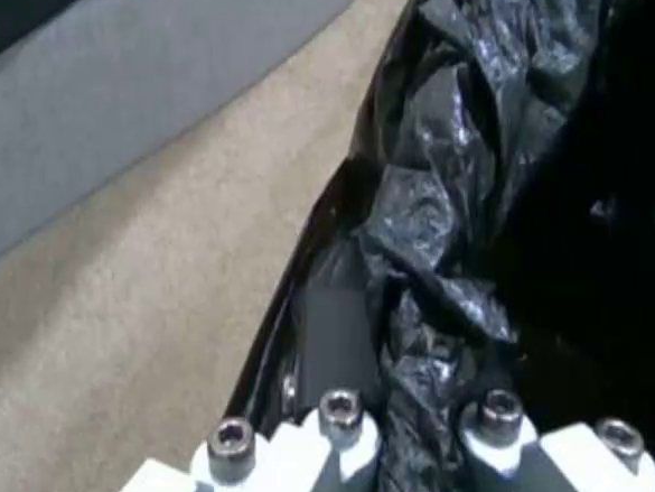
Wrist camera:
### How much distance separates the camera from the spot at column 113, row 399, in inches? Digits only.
20.3

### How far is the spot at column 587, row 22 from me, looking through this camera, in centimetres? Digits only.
16.1

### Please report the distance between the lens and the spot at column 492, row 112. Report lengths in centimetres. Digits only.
14.5

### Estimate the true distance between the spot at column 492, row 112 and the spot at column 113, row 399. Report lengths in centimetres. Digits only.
46.6

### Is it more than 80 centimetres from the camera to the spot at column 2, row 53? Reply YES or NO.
NO

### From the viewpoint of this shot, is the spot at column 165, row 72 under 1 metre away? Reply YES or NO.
YES

